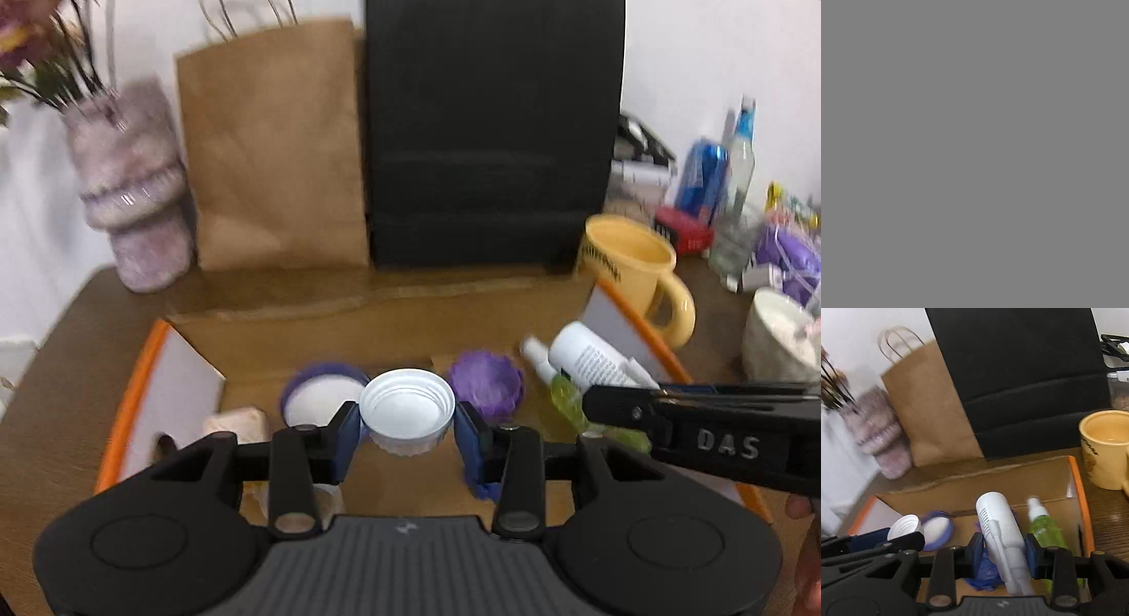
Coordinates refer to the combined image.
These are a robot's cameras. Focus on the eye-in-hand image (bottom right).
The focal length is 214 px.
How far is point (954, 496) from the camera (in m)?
0.304
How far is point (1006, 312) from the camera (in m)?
0.235
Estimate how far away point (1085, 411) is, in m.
0.318
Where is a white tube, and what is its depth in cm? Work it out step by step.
Position in the image: (1000, 533)
Edges: (987, 550), (1023, 539)
Size in pixels = sqrt((1023 - 987)^2 + (550 - 539)^2) = 38 px
True size: about 2.4 cm
Depth = focal length * true size / size in pixels = 214 * 2.4 / 38 = 13.5 cm
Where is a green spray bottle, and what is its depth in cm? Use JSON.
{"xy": [1043, 527], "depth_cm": 22.5}
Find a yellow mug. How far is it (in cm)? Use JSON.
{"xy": [1115, 450], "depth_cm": 22.1}
